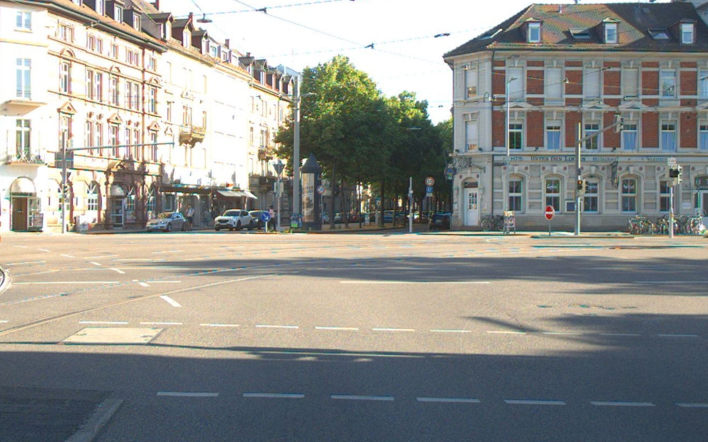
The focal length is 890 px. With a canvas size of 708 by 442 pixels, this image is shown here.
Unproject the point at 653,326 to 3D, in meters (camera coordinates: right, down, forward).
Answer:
(3.82, 1.28, 11.70)

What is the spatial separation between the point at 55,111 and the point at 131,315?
5132cm

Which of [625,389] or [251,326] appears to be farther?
[251,326]

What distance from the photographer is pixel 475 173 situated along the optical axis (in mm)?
59028

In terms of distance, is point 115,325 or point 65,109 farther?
point 65,109

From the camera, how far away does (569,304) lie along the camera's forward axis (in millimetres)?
14049

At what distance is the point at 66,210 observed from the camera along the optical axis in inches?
2237

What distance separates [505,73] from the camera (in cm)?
5833

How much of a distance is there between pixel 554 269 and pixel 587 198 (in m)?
39.9

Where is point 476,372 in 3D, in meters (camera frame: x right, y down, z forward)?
(1.11, 1.32, 8.27)

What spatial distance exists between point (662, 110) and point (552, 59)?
25.7ft

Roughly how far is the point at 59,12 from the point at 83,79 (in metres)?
5.11

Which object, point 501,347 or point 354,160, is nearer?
point 501,347

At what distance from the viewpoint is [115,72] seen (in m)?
67.4

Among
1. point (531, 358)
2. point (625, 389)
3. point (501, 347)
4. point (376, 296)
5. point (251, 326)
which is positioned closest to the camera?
point (625, 389)

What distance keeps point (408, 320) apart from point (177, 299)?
3.69 m

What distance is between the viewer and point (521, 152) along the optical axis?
5828 cm

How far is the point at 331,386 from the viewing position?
7.44 metres

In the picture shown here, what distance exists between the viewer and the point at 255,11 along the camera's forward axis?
19585 mm

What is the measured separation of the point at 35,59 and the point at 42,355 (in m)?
53.2

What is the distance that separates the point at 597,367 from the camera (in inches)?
347

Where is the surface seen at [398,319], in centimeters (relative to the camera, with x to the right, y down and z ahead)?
(57, 122, 1170)

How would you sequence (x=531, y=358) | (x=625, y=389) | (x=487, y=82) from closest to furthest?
(x=625, y=389) < (x=531, y=358) < (x=487, y=82)
